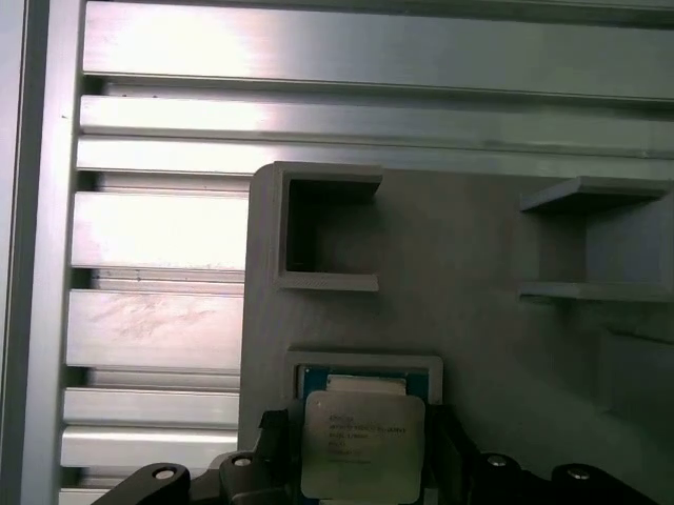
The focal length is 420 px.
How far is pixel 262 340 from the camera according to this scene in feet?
0.531

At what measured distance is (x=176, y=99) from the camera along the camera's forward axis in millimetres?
172

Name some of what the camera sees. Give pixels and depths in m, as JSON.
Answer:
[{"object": "square pocket", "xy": [326, 281], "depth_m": 0.126}, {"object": "shallow square nest", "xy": [363, 361], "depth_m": 0.150}]

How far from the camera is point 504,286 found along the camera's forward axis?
16.5cm

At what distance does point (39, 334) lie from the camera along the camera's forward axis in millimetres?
167

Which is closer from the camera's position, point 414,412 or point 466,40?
point 414,412

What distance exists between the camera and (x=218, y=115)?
172 millimetres

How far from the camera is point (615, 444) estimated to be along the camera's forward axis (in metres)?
0.165

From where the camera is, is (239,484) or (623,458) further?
(623,458)

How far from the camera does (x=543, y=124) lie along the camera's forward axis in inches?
6.90

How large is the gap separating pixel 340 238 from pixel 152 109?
9.5 centimetres

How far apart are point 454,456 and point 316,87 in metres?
0.145

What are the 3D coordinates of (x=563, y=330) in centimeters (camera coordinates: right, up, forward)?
(9.1, -2.9, 16.5)

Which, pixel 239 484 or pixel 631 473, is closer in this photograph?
pixel 239 484

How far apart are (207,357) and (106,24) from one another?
14.4cm

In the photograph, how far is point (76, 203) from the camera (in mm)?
169

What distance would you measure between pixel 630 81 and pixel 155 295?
0.218 m

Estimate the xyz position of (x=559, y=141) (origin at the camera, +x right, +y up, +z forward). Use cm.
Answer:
(9.5, 4.9, 17.5)
